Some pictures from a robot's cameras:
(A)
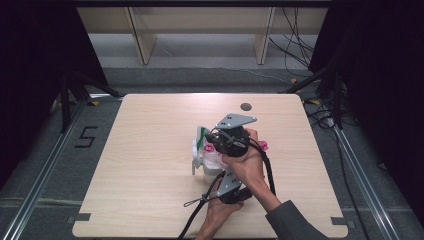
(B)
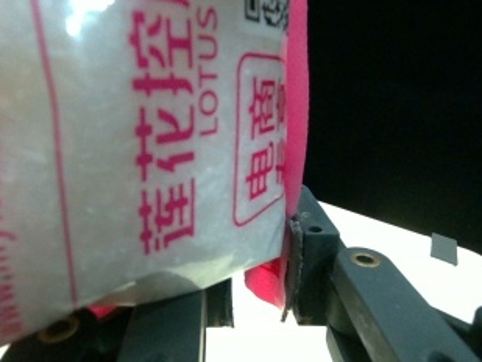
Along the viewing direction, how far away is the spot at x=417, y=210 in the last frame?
41.3 cm.
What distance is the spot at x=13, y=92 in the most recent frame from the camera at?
4.0 cm.
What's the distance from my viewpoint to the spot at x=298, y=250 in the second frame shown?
7.9 cm.
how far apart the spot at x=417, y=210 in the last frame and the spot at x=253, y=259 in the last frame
39.7 cm.
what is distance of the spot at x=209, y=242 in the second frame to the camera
6.5 cm.
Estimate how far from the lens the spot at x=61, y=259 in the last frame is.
4.9 cm.
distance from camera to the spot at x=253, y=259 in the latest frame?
7.5 cm.
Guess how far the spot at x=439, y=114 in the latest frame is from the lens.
37.2 cm.
